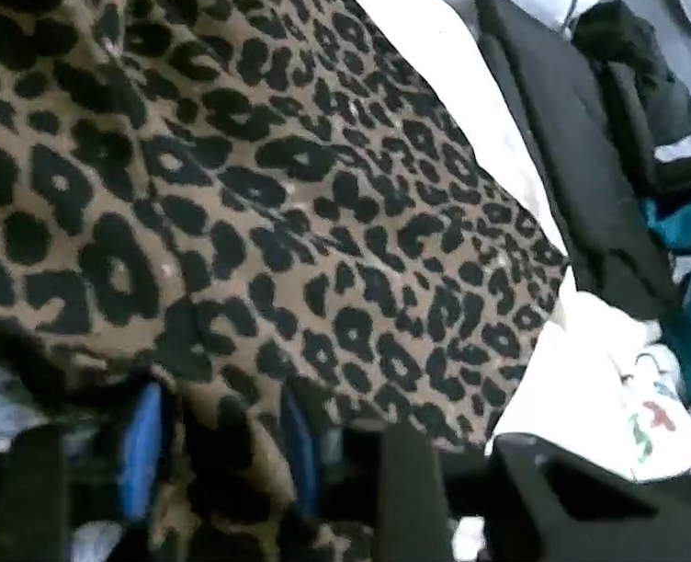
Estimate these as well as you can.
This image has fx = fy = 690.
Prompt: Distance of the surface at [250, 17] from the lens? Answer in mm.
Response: Roughly 325 mm.

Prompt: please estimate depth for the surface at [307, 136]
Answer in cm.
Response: It's about 30.0 cm away.

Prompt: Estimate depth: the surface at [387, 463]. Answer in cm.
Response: Roughly 9.1 cm.

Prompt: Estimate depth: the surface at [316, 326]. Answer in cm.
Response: Its depth is about 27.0 cm.

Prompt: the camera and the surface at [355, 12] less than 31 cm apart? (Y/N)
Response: N

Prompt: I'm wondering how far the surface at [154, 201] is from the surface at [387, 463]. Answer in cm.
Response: Roughly 15.9 cm.

